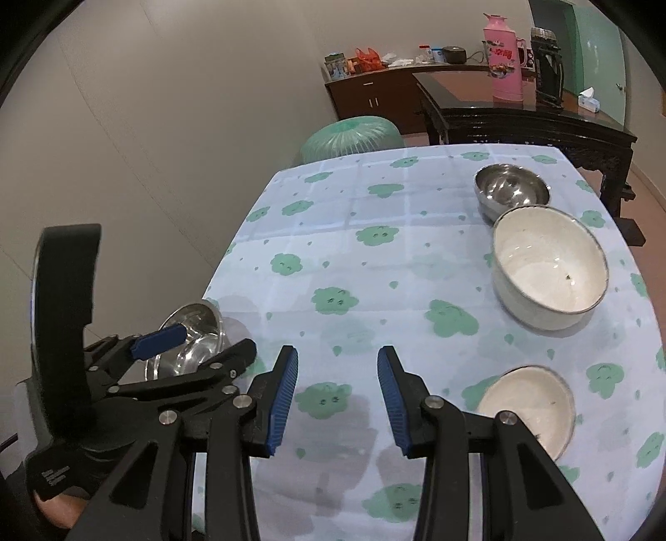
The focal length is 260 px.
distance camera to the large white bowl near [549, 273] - 0.25 m
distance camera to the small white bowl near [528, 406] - 0.18 m
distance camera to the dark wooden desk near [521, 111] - 0.52 m
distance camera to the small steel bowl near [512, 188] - 0.31 m
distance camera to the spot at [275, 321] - 0.35 m
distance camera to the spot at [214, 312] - 0.32 m
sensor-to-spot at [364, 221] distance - 0.42 m
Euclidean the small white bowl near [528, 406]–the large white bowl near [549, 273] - 0.18 m
